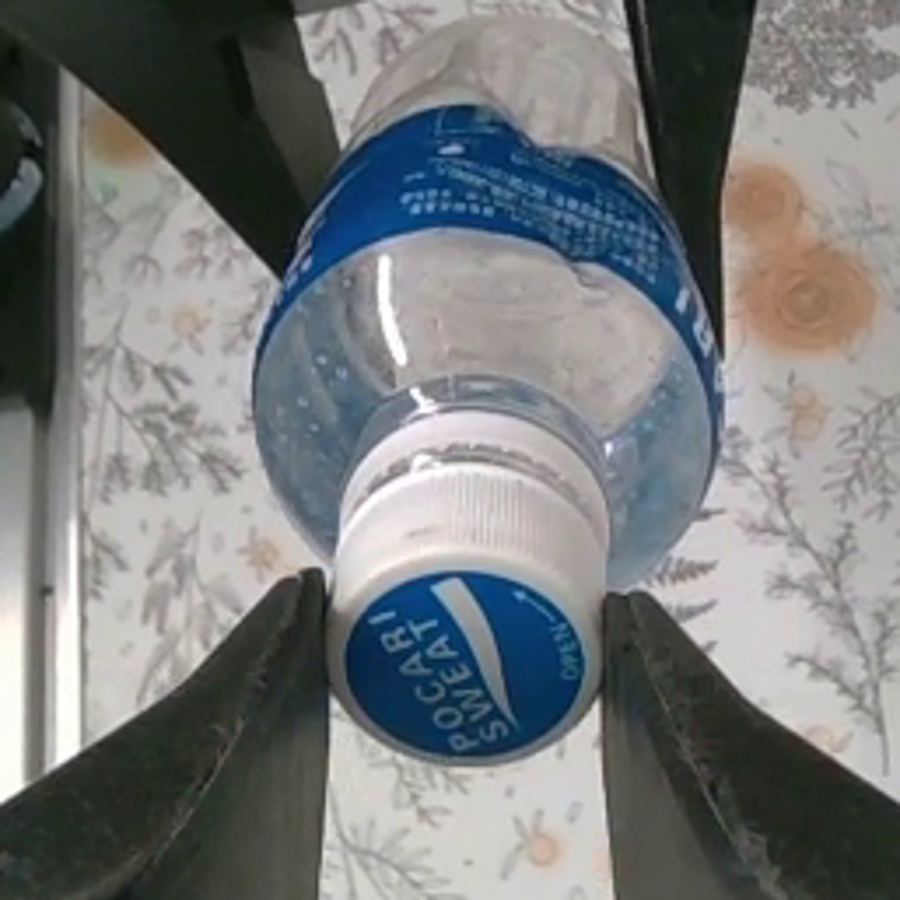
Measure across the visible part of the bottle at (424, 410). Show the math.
True size ≈ 6.1 cm
Edges: (263, 461), (707, 322)
Size in pixels = sqrt((707 - 263)^2 + (461 - 322)^2) = 465 px
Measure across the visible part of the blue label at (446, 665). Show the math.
True size ≈ 2.4 cm
Edges: (344, 665), (586, 665)
Size in pixels = 586 - 344 = 242 px
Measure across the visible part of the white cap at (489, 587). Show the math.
True size ≈ 2.8 cm
Edges: (333, 578), (602, 595)
Size in pixels = sqrt((602 - 333)^2 + (595 - 578)^2) = 270 px
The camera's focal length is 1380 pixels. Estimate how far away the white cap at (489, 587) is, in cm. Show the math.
Depth = focal length * true size / size in pixels = 1380 * 2.8 / 270 = 14.3 cm
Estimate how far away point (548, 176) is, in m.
0.182
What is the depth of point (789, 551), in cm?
42.8
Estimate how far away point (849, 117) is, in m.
0.493
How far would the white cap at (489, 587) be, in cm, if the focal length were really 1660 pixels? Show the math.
Depth = focal length * true size / size in pixels = 1660 * 2.8 / 270 = 17.2 cm
